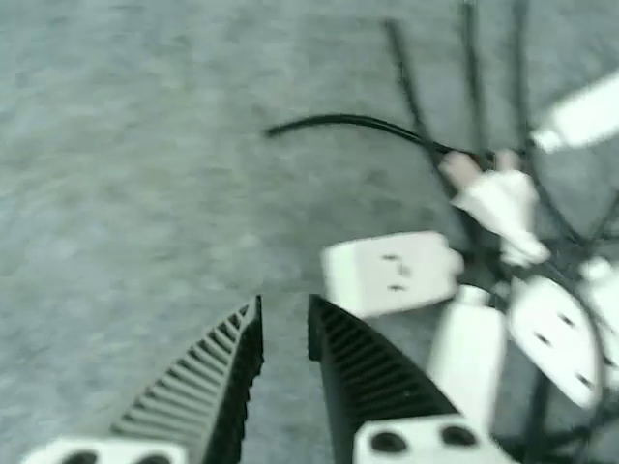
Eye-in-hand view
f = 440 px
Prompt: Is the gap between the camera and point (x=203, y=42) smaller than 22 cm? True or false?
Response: true

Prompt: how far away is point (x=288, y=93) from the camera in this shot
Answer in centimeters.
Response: Estimated at 15.9 cm.

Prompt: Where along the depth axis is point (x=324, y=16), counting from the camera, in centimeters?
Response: I'd estimate 15.5 cm.

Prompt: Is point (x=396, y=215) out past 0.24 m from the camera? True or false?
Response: false

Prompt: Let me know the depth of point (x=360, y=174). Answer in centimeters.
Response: The depth is 16.6 cm.

